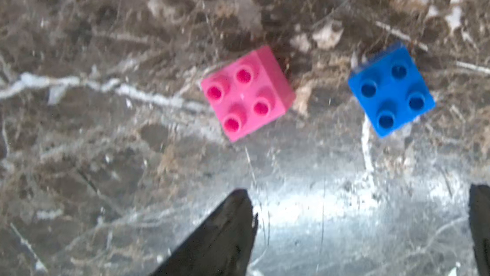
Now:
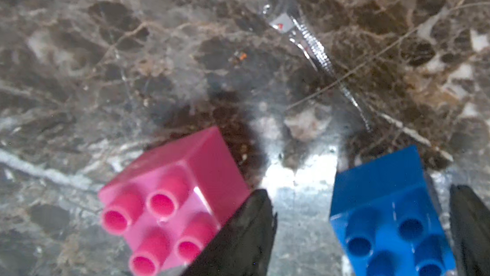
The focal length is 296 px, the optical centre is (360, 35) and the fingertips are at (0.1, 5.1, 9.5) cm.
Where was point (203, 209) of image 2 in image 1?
[267, 84]
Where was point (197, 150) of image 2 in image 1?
[260, 50]
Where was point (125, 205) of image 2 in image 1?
[220, 81]
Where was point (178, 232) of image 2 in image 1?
[254, 96]
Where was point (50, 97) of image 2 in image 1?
[159, 40]
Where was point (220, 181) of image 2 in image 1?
[275, 73]
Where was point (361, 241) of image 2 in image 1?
[370, 87]
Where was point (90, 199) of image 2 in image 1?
[182, 115]
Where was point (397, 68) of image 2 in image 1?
out of view
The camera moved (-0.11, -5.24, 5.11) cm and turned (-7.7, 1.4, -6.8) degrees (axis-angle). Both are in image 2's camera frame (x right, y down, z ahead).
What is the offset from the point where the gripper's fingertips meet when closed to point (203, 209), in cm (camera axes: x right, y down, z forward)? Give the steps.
Same point in image 1: (267, 84)
Lens distortion: small
With the camera's turn undone = (267, 84) rotated by (7.7, -1.4, 6.8) degrees = (257, 32)
Shift in y = 32 - 209 = -177 px
Pixels from centre = 32 - 35 = -3 px
Depth = (focal length * move down - pixels from centre * move ahead) / shift = (296 * (-5.24) - (-3) * 5.11) / (-177) = (-1551.04 - (-15.33)) / (-177) = -1535.71 / (-177) = 8.7 cm
Right of the camera ~ -4.6 cm
Down from the camera ~ 4.7 cm
From the fingertips = (right, down, depth) - fingertips = (-4.6, 4.7, 8.7) - (0.1, 5.1, 9.5) = (-4.7, -0.4, -0.8) cm
Would the fingertips close on that exact spot? maybe
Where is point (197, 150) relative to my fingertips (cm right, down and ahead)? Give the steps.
Same point in image 1: (260, 50)
Lens distortion: small
With the camera's turn undone = (260, 50) rotated by (7.7, -1.4, 6.8) degrees = (253, -2)
Shift in y = -2 - 150 = -152 px
Pixels from centre = -2 - 35 = -37 px
Depth = (focal length * move down - pixels from centre * move ahead) / shift = (296 * (-5.24) - (-37) * 5.11) / (-152) = (-1551.04 - (-189.07)) / (-152) = -1361.97 / (-152) = 9.0 cm
Right of the camera ~ -5.0 cm
Down from the camera ~ 3.2 cm
From the fingertips = (right, down, depth) - fingertips = (-5.0, 3.2, 9.0) - (0.1, 5.1, 9.5) = (-5.1, -1.9, -0.5) cm
Would the fingertips close on that exact spot? no
